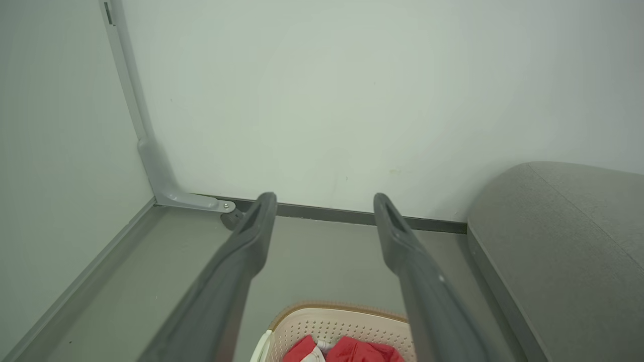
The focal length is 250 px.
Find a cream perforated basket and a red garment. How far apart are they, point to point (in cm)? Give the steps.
Cream perforated basket: pixel (323, 320), depth: about 43.6 cm
Red garment: pixel (347, 350), depth: about 43.9 cm
Gap across the image: about 7.4 cm
Depth gap = 43.9 - 43.6 = 0.3 cm
Total distance = sqrt(gap across the image^2 + depth gap^2) = sqrt(7.4^2 + 0.3^2) = 7.4 cm
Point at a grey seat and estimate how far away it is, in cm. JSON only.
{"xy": [555, 221], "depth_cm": 46.5}
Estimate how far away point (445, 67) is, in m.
0.518
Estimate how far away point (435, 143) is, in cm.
62.5
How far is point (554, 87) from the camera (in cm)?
53.4
